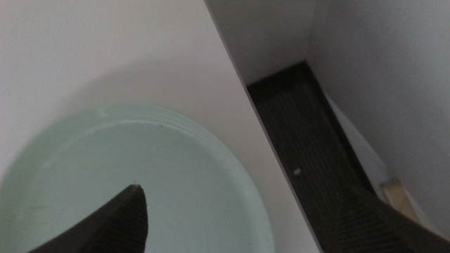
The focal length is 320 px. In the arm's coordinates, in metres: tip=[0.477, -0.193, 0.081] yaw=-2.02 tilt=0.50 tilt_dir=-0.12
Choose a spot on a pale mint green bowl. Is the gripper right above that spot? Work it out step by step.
Pale mint green bowl: at (117, 146)
Where the gripper would land: (257, 194)
Error right in the image: about -0.097 m
Error up in the image: about 0.032 m
Image right, in the arm's axes = (cos(yaw), sin(yaw)) = (cos(-2.02), sin(-2.02)) = (-0.434, -0.901)
Image up, in the arm's axes = (-sin(yaw), cos(yaw)) = (0.901, -0.434)
Move = error right * image right + error up * image up = -0.097 * (-0.434, -0.901) + 0.032 * (0.901, -0.434) = (0.071, 0.074) m
New position = tip + move = (0.477, -0.193) + (0.071, 0.074) = (0.548, -0.119) m
Length of the move = sqrt(0.071^2 + 0.074^2) = 0.103 m
Lined up (within 0.02 m)? 0.103 >= 0.02, so no
